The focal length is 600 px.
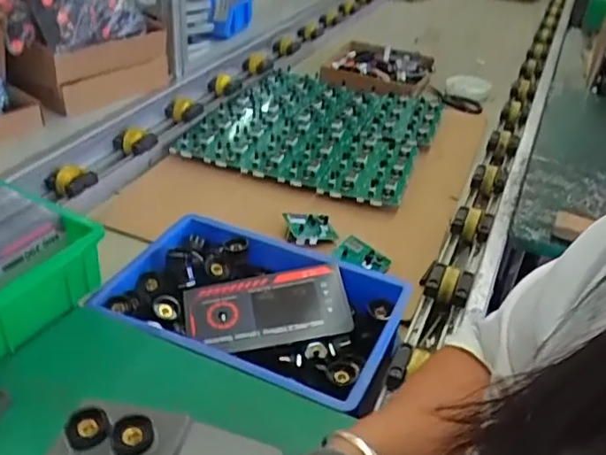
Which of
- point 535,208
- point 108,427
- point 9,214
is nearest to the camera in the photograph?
point 108,427

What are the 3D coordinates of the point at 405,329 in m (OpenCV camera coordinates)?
(0.120, 0.119, 0.698)

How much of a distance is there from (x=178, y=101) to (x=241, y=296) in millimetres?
542

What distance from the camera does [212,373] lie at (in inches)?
21.91

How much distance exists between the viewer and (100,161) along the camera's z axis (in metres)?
0.95

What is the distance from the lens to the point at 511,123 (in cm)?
116.9

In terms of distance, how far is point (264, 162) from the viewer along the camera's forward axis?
0.99m

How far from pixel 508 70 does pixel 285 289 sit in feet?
3.73

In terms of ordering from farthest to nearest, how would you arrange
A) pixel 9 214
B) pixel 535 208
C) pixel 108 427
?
1. pixel 535 208
2. pixel 9 214
3. pixel 108 427

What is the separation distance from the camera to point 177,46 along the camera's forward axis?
1.12 m

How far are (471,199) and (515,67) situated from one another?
784 millimetres

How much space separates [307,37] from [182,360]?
4.053ft

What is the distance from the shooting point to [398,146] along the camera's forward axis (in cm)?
108.3

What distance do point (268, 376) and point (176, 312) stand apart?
16.3 centimetres

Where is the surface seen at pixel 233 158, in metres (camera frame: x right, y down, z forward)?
(-0.115, -0.116, 1.000)

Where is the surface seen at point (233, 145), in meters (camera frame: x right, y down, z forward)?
(-0.120, -0.142, 1.037)

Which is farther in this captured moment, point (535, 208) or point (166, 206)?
point (166, 206)

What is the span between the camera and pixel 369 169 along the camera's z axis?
100.6 centimetres

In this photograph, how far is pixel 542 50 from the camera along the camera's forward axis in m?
1.53

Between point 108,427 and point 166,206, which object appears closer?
point 108,427

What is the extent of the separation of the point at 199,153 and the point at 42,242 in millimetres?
464

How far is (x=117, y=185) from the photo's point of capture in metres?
0.92

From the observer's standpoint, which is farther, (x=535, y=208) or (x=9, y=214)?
(x=535, y=208)
